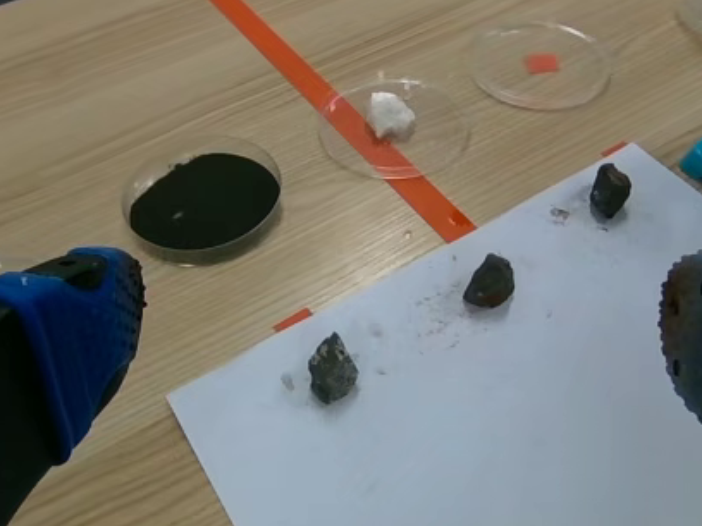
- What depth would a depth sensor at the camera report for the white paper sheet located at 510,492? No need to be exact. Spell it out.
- Two hundred seventy-four millimetres
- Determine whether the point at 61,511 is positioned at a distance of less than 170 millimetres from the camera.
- No
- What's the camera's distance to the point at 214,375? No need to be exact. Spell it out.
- Three hundred twelve millimetres
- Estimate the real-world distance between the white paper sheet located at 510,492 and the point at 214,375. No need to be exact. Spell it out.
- One hundred forty millimetres
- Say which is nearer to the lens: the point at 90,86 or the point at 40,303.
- The point at 40,303
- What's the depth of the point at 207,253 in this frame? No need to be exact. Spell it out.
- Three hundred fifty-nine millimetres
